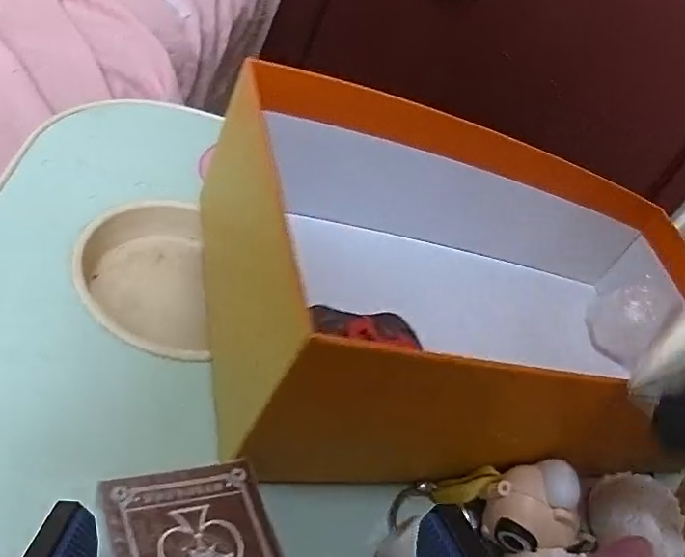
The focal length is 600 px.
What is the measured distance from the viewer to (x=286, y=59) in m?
0.940

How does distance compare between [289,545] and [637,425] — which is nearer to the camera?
[289,545]

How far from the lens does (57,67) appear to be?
0.348m

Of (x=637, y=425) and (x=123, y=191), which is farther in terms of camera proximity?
(x=123, y=191)

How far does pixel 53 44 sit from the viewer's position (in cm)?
35.9

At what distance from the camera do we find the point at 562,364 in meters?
0.266

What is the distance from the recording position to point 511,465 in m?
0.182

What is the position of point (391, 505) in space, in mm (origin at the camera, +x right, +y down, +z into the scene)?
(17, 70, 175)

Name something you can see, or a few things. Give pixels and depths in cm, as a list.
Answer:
- doll keychain (533, 498): 16.7 cm
- orange box (450, 418): 14.7 cm
- mint-green desk (25, 411): 14.6 cm

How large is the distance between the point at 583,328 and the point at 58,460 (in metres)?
0.258

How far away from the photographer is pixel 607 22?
818 millimetres

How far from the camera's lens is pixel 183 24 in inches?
18.85

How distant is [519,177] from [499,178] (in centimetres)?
1.1

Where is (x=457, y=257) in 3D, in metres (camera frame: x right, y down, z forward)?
(0.056, -0.011, 0.284)

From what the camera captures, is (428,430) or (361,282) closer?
(428,430)

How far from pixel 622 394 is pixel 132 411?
143 millimetres

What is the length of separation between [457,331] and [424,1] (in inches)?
29.66

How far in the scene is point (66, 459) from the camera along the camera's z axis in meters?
0.142
